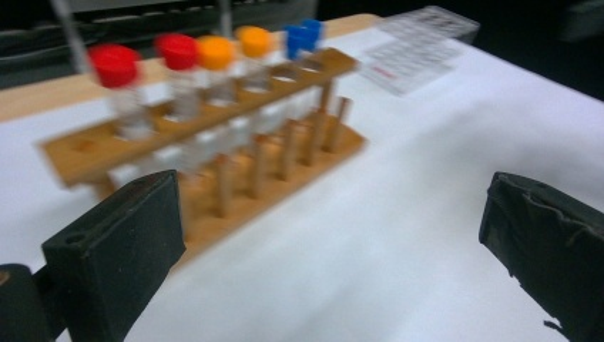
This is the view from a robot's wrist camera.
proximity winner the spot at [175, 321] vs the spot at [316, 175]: The spot at [175, 321].
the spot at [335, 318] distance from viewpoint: 203 millimeters.
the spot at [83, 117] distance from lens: 308 millimeters.
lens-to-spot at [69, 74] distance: 1412 millimeters.
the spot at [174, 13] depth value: 1986 millimeters.
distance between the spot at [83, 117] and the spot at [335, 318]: 304 millimeters.
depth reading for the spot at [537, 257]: 69 millimeters.
